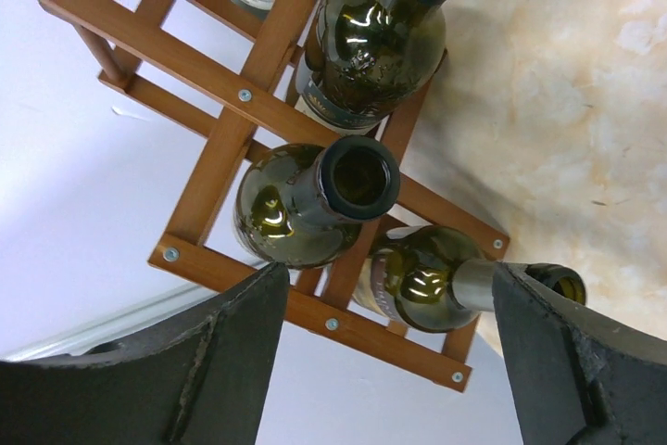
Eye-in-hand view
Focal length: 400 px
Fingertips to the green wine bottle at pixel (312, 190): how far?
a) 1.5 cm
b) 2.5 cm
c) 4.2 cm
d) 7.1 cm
c)

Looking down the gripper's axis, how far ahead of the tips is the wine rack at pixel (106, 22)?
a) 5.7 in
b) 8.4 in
a)

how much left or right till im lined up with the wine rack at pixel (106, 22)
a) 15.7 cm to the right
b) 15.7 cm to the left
b)

